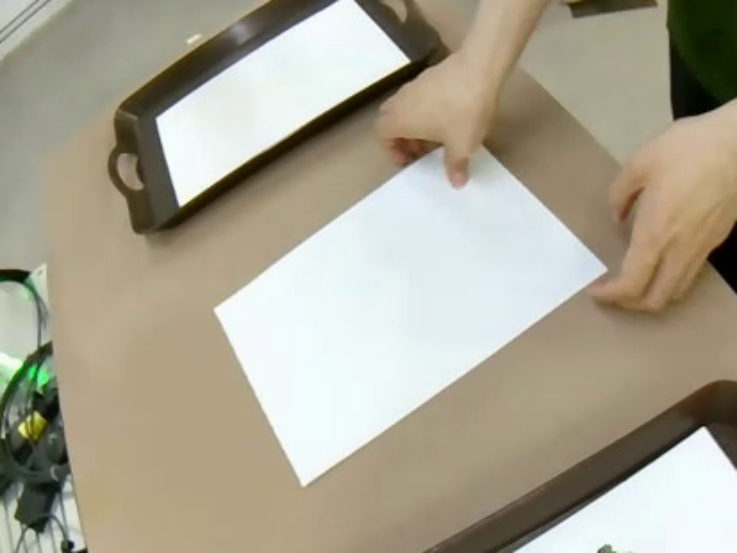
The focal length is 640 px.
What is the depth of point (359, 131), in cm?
63.2
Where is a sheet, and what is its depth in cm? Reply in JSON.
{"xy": [334, 54], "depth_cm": 69.1}
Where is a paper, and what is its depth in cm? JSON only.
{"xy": [430, 273], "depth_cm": 53.6}
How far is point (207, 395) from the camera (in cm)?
56.5
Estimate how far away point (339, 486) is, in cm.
49.0
